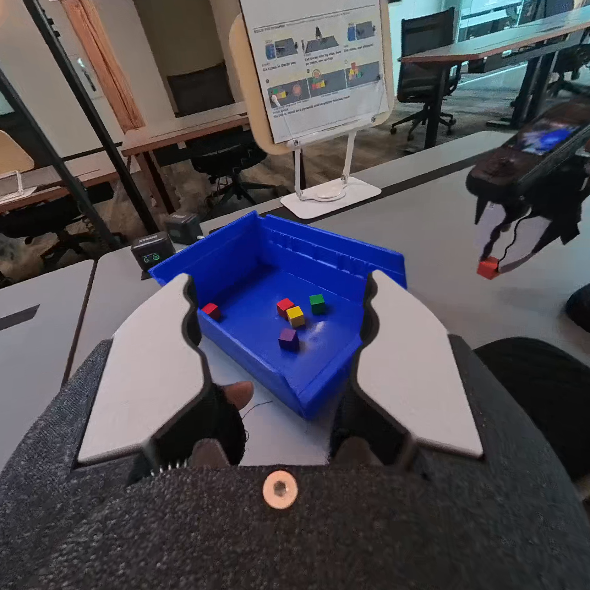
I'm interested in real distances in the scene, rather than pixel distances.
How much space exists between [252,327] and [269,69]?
0.49 meters

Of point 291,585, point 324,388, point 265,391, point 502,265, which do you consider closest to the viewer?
point 291,585

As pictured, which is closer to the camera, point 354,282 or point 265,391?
point 265,391

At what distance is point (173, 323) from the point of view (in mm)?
92

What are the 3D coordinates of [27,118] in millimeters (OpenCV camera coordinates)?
(-520, -341, 523)

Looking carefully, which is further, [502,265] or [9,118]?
[9,118]

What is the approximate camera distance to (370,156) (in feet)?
9.79

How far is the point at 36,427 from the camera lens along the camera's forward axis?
0.06m

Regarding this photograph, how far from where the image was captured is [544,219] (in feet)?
1.04

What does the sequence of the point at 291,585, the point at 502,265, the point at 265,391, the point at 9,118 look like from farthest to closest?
the point at 9,118 → the point at 502,265 → the point at 265,391 → the point at 291,585

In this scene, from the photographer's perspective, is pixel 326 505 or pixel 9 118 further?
pixel 9 118

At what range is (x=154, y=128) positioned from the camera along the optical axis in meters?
1.85

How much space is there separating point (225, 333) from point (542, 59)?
382.4 centimetres

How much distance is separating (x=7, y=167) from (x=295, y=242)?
1864mm

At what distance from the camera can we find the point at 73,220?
1.93m

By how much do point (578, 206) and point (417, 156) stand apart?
2.202 ft

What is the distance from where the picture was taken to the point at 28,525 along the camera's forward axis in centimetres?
4.8

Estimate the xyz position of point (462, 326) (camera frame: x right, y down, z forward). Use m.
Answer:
(0.216, 0.041, 0.385)

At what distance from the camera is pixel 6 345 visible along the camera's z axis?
18.82 inches

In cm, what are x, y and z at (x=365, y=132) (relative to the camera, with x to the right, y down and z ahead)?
(89.4, -208.4, 369.3)

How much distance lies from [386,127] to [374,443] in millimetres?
4394

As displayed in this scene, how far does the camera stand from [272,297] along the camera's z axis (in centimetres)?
47.7

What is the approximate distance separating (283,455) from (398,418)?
0.27m
